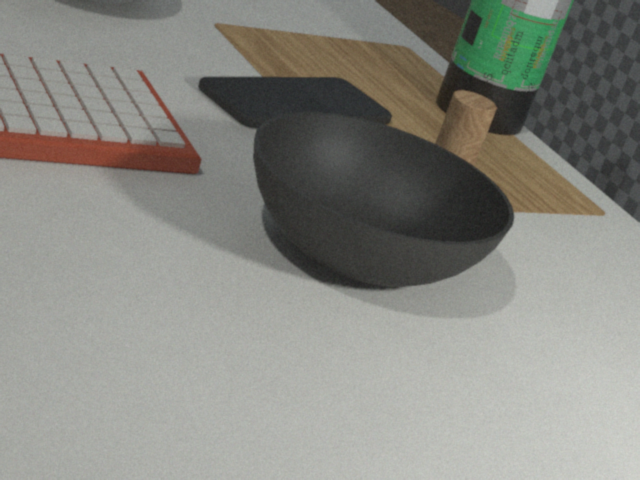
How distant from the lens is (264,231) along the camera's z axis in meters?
0.772

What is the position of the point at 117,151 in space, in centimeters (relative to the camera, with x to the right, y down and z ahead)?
(-12.2, -5.4, 78.0)

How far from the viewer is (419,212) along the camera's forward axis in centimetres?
82.0

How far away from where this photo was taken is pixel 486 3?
3.320 ft

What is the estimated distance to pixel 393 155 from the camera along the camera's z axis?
831 mm

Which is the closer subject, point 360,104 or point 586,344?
point 586,344

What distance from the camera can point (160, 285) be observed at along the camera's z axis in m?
0.680

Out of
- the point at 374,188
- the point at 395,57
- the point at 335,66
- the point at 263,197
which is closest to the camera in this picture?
the point at 263,197

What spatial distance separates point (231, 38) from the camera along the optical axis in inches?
41.76

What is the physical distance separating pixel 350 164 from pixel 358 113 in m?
0.150

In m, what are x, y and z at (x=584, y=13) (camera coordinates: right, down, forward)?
(0.309, -0.264, 1.505)

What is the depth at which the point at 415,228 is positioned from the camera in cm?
81.4

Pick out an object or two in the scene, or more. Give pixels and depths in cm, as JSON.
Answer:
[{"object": "phone", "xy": [289, 97], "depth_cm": 95.7}]

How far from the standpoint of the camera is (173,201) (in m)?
0.771

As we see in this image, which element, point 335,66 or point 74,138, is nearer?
point 74,138

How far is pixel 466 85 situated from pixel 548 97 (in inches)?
21.46

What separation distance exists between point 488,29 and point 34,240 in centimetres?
46.6

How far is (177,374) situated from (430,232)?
24.9 cm
